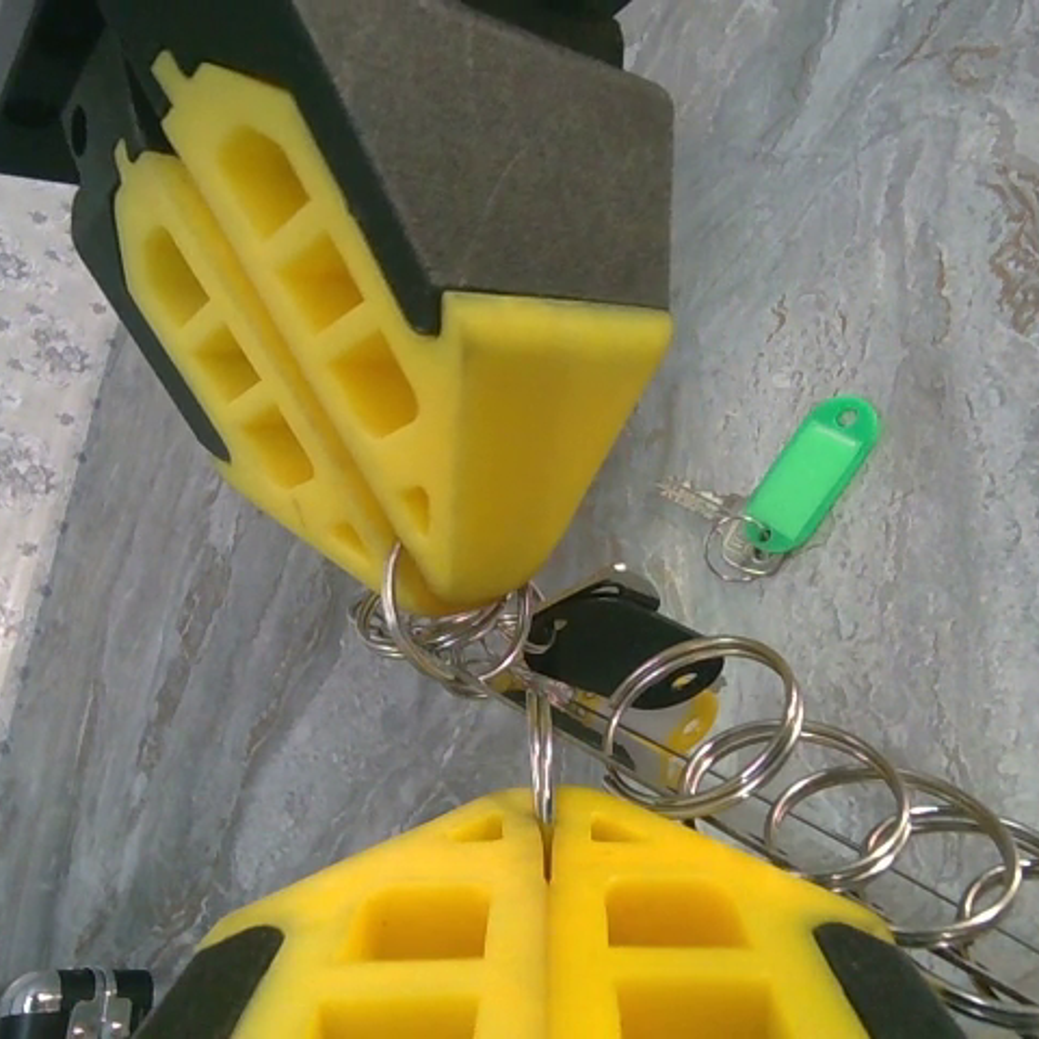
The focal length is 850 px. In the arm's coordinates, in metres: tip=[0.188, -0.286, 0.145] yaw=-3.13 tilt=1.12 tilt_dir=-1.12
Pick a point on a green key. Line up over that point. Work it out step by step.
Green key: at (812, 470)
Spot straight below the gripper: (953, 910)
Error right in the picture ≈ -0.011 m
Error up in the picture ≈ 0.109 m
Picture right, in the arm's axes = (cos(yaw), sin(yaw)) = (cos(-3.13), sin(-3.13)) = (-1.000, -0.012)
Picture up, in the arm's axes = (-sin(yaw), cos(yaw)) = (0.012, -1.000)
Move = error right * picture right + error up * picture up = -0.011 * (-1.000, -0.012) + 0.109 * (0.012, -1.000) = (0.012, -0.109) m
Target = tip + move = (0.188, -0.286) + (0.012, -0.109) = (0.200, -0.395) m
Length of the move = sqrt(0.012^2 + (-0.109)^2) = 0.110 m
Lined up already (within 0.02 m)? 0.110 >= 0.02, so no
